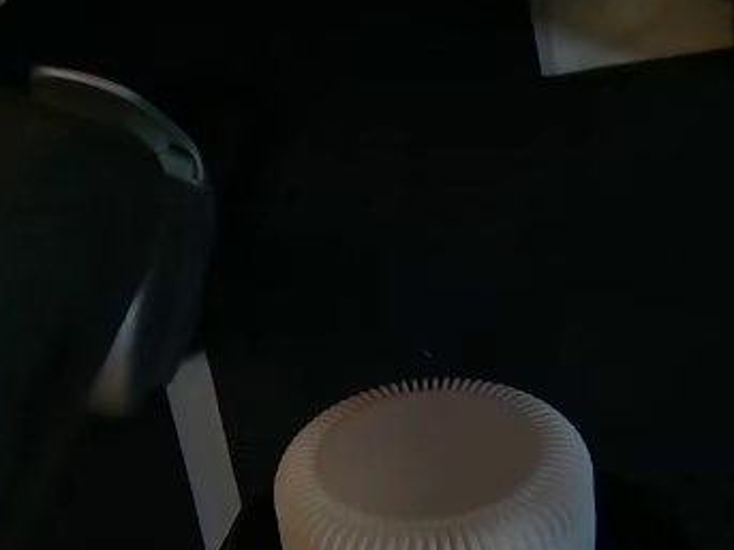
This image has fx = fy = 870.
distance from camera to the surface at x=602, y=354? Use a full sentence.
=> As far as I can tell, the surface at x=602, y=354 is 649 millimetres from the camera.
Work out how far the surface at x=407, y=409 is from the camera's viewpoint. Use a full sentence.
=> Along the camera's viewing axis, the surface at x=407, y=409 is 80 millimetres out.
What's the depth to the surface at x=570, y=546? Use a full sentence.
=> Measured from the camera, the surface at x=570, y=546 is 69 millimetres away.
